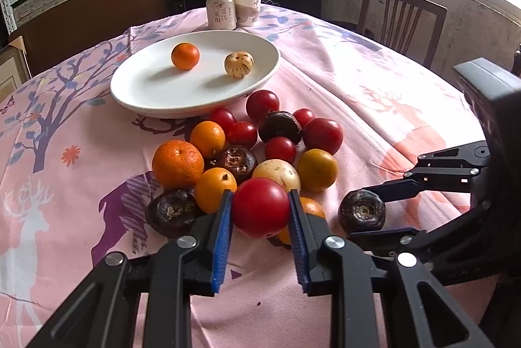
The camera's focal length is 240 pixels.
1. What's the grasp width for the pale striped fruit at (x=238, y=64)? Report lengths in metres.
0.040 metres
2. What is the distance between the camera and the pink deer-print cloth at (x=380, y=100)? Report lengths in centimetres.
31.0 centimetres
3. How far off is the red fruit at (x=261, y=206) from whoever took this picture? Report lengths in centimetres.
10.2 centimetres
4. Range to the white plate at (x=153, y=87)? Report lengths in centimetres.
32.8 centimetres
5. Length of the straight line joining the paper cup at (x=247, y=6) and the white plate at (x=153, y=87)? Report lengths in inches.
11.7 inches
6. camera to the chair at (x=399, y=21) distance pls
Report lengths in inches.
29.6 inches
